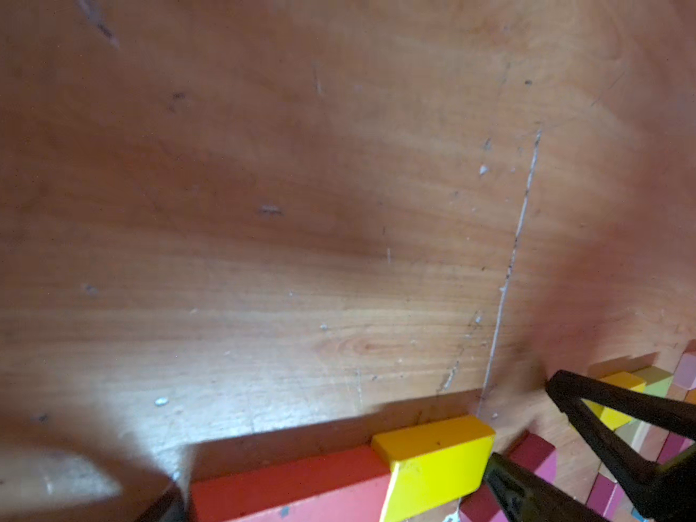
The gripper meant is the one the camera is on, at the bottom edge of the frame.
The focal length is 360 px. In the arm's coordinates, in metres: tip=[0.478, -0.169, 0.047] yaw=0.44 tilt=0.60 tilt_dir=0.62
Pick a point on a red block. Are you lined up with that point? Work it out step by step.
Red block: pixel (282, 519)
Where the gripper would land if lowered vertically: (324, 475)
Offset right in the picture ≈ -0.016 m
Offset up in the picture ≈ -0.003 m
Picture right, in the arm's axes = (cos(yaw), sin(yaw)) = (cos(0.44), sin(0.44)) = (0.905, 0.426)
Picture up, in the arm's axes = (-sin(yaw), cos(yaw)) = (-0.426, 0.905)
Move = offset right · picture right + offset up · picture up = -0.016 · (0.905, 0.426) + (-0.003) · (-0.426, 0.905) = (-0.013, -0.010) m
New position = tip + move = (0.478, -0.169) + (-0.013, -0.010) = (0.465, -0.179) m
Distance to move = √((-0.013)² + (-0.010)²) = 0.016 m
Lined up (within 0.02 m)? 0.016 < 0.02, so yes
